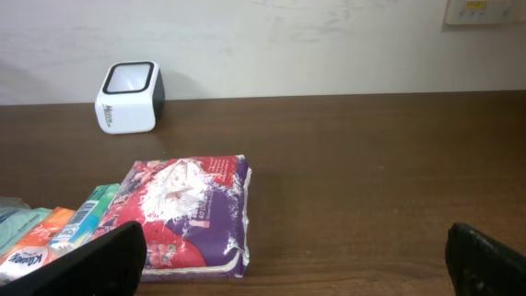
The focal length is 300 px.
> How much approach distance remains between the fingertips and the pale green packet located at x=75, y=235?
approx. 4.5 inches
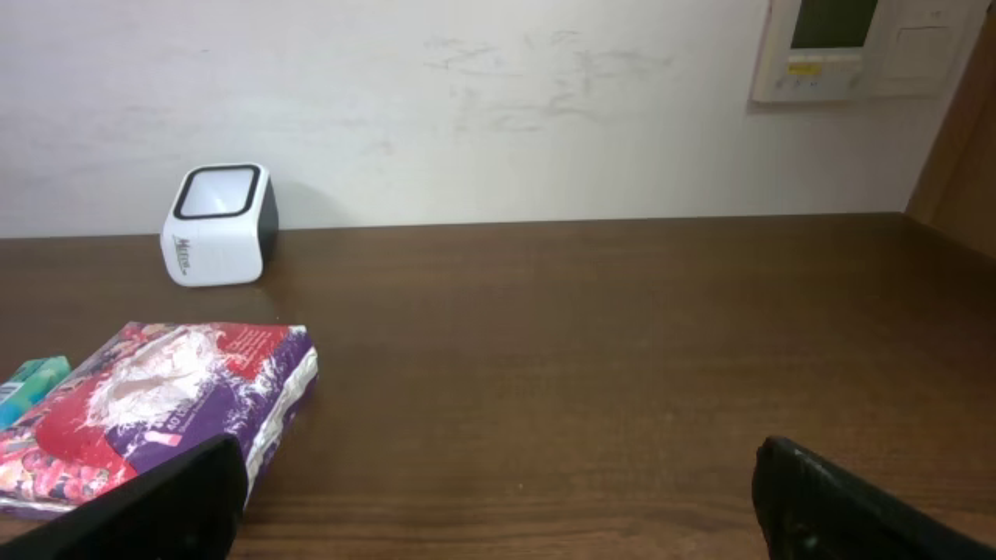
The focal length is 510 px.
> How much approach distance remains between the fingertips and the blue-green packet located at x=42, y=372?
approx. 7.0 inches
